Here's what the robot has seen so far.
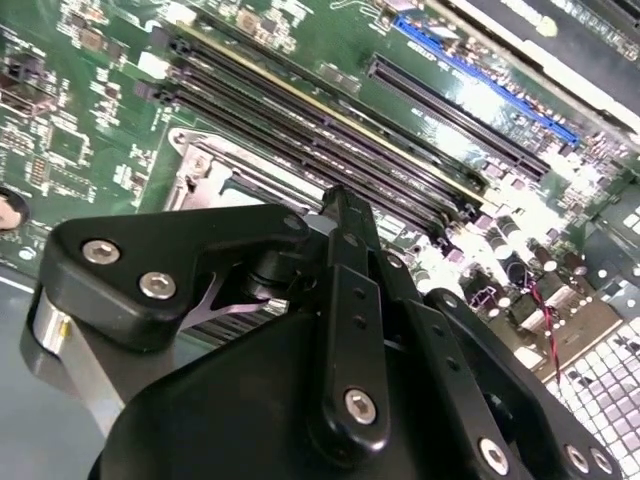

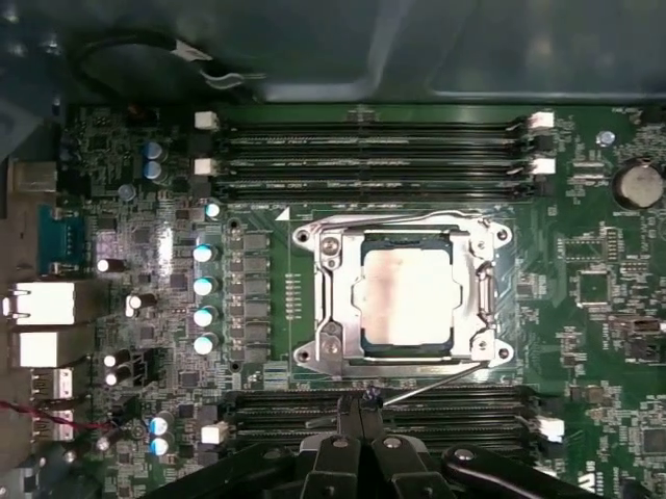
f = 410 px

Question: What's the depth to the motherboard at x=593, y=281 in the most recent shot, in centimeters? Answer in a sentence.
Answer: That's 19.9 centimetres.

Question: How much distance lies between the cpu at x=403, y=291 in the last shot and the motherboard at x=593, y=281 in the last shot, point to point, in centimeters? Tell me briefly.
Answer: 9.6 centimetres or so.

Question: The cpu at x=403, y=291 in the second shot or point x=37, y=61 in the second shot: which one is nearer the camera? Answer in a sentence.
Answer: Point x=37, y=61 in the second shot sits closer.

